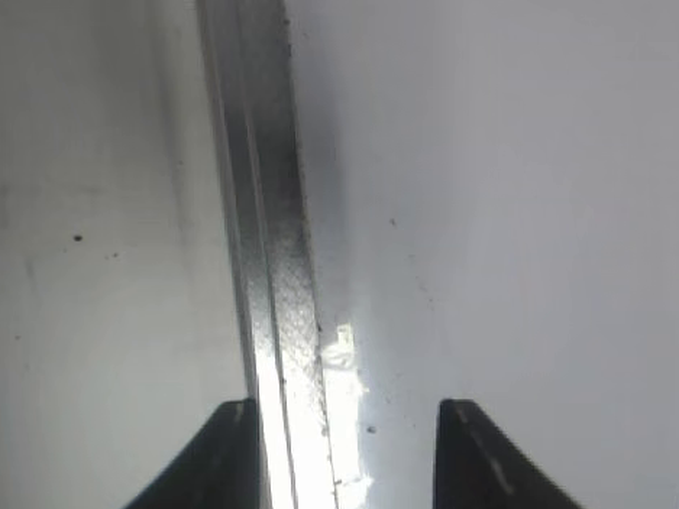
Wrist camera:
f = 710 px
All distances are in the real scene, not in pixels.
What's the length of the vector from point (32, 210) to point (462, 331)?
My estimate is 11.3 centimetres.
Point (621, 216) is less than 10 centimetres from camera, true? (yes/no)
no
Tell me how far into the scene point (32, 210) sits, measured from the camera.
17.0 centimetres, roughly.
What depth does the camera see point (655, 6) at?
Somewhere near 18.4 centimetres.
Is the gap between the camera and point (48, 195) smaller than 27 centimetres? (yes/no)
yes
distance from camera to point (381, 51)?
Roughly 17.4 centimetres from the viewpoint.
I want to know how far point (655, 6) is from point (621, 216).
~5.3 centimetres
